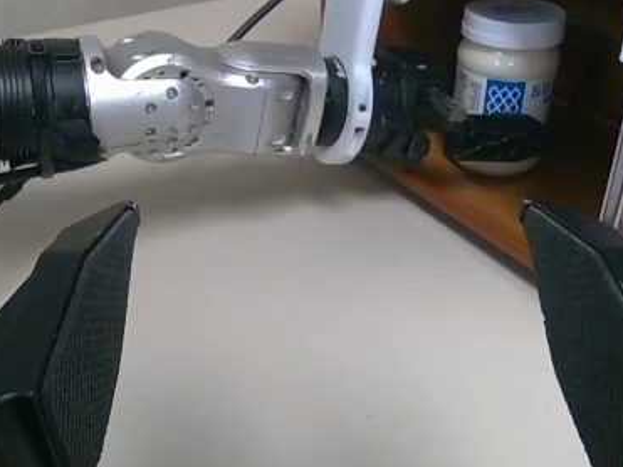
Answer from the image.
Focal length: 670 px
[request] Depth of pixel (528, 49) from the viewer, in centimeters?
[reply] Roughly 34cm from the viewpoint.
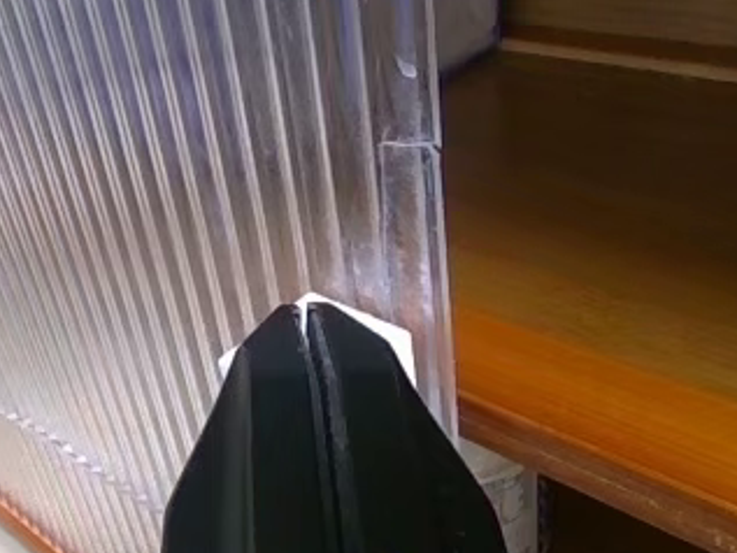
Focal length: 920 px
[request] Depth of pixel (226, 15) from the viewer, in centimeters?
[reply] Roughly 11cm from the viewpoint.
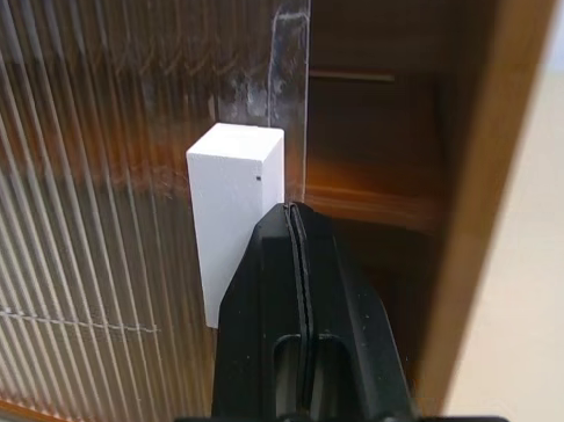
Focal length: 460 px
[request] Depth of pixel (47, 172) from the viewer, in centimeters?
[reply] Roughly 13cm from the viewpoint.
